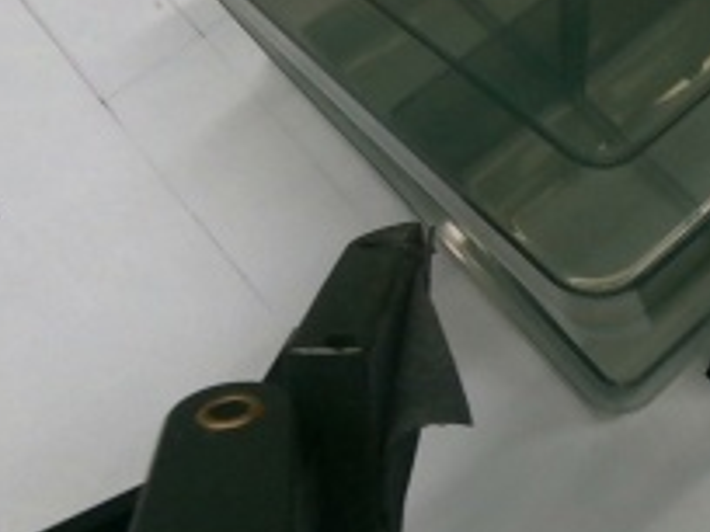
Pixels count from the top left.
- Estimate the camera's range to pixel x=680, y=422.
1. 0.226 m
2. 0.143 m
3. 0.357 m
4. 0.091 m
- 2.
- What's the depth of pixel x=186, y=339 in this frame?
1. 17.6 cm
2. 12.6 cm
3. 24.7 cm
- 1.
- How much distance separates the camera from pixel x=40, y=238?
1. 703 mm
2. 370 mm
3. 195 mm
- 3.
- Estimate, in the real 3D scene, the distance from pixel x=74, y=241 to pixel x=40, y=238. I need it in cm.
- 0.9 cm.
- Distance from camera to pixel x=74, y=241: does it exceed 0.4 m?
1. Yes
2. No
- 2.
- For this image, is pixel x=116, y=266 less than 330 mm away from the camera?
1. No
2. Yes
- 2.
